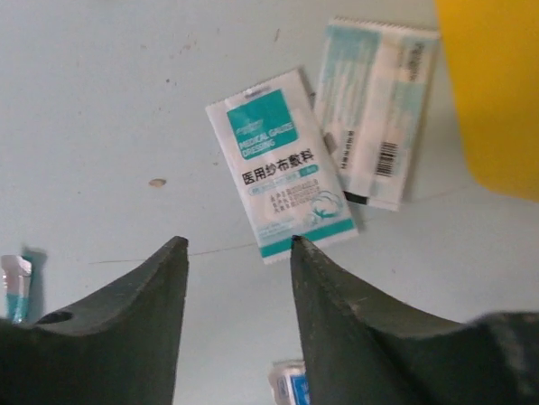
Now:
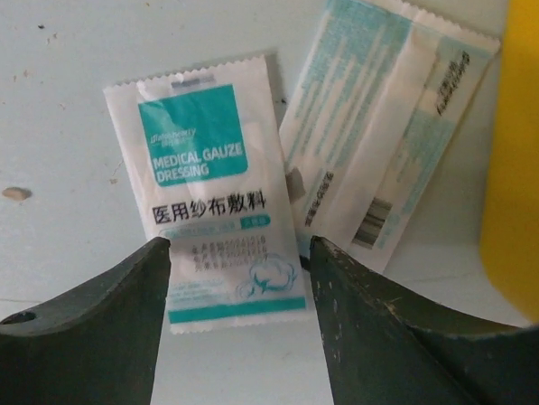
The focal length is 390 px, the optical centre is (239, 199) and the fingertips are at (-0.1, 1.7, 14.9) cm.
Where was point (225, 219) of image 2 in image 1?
[289, 172]
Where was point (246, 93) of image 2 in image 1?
[290, 92]
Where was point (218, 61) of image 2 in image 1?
[270, 78]
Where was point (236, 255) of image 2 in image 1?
[300, 196]
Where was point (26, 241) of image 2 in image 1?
[165, 214]
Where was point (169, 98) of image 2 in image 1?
[244, 104]
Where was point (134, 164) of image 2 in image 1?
[228, 149]
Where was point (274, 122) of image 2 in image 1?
[309, 106]
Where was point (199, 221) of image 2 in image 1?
[273, 177]
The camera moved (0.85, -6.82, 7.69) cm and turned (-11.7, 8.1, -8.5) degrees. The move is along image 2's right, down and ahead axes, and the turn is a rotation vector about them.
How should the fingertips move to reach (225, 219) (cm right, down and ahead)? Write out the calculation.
In image 1: (289, 172)
Lens distortion: small
Corrected for the turn = (289, 172) rotated by (11.7, -8.1, 8.5) degrees = (244, 94)
Disparity in y = 94 − 219 = -125 px
Pixels from centre = 94 − 199 = -105 px
Depth = (focal length × move down − pixels from centre × move ahead) / disparity = (390 × (-6.82) − (-105) × 7.69) / (-125) = (-2659.8 − (-807.45)) / (-125) = -1852.35 / (-125) = 14.8 cm
Right of the camera = (x − centre x) × depth / focal length = (225 − 239) × 14.8 / 390 = -0.5 cm
Down from the camera = (y − centre y) × depth / focal length = (219 − 199) × 14.8 / 390 = 0.8 cm
From the fingertips = (right, down, depth) − fingertips = (-0.5, 0.8, 14.8) − (-0.1, 1.7, 14.9) = (-0.4, -0.9, -0.1) cm
Would the fingertips close on that exact spot? maybe
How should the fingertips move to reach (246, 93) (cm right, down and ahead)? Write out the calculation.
In image 1: (290, 92)
Lens distortion: small
Corrected for the turn = (290, 92) rotated by (11.7, -8.1, 8.5) degrees = (259, 7)
Disparity in y = 7 − 93 = -86 px
Pixels from centre = 7 − 199 = -192 px
Depth = (focal length × move down − pixels from centre × move ahead) / disparity = (390 × (-6.82) − (-192) × 7.69) / (-86) = (-2659.8 − (-1476.48)) / (-86) = -1183.32 / (-86) = 13.8 cm
Right of the camera = (x − centre x) × depth / focal length = (246 − 239) × 13.8 / 390 = 0.2 cm
Down from the camera = (y − centre y) × depth / focal length = (93 − 199) × 13.8 / 390 = -3.8 cm
From the fingertips = (right, down, depth) − fingertips = (0.2, -3.8, 13.8) − (-0.1, 1.7, 14.9) = (0.3, -5.5, -1.1) cm
Would the fingertips close on that exact spot? no
